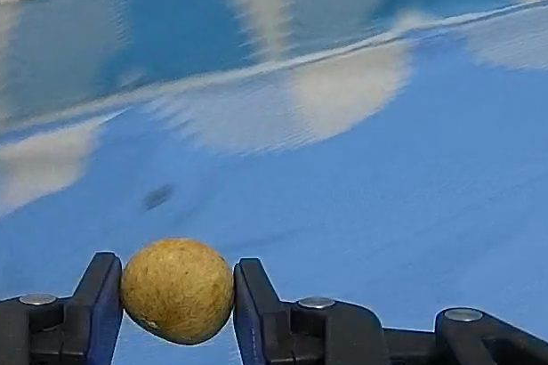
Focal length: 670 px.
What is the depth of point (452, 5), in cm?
66.6
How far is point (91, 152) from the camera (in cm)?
63.5
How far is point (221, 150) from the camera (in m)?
0.59
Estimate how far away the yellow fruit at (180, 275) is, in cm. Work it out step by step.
Real size ~ 2.2 cm
Edges: (166, 339), (188, 240)
Apparent size = sqrt((188 - 166)**2 + (339 - 240)**2) = 101 px
Distance = focal length * real size / apparent size = 670 * 2.2 / 101 = 14.6 cm
